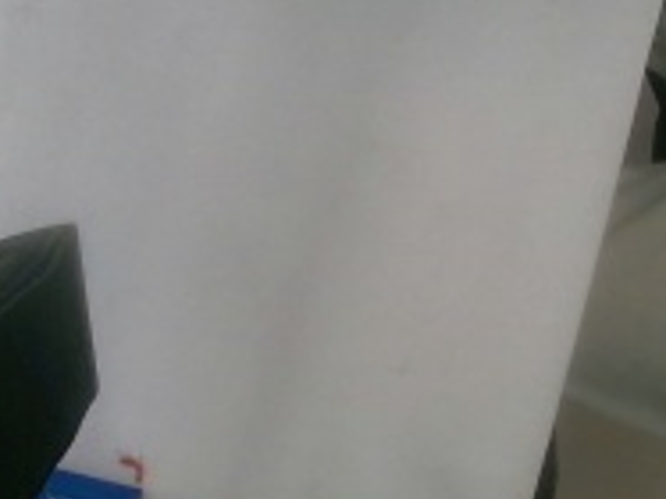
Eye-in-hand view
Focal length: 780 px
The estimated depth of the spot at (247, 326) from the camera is 11.0 in.
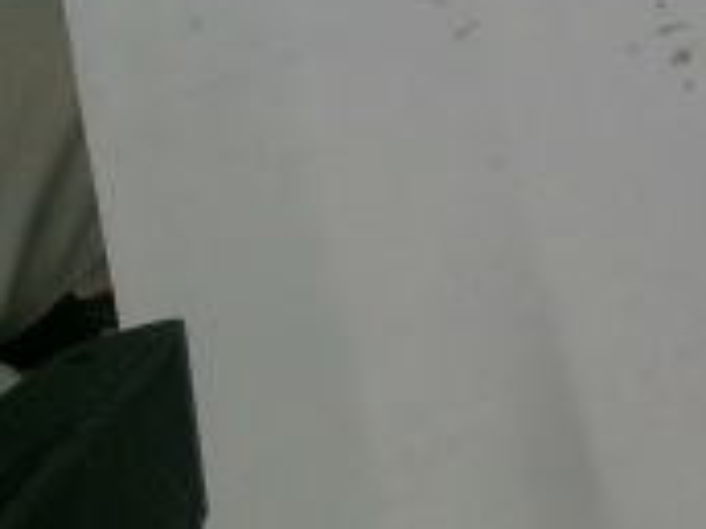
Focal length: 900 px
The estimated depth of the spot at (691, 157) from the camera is 10.1 in.
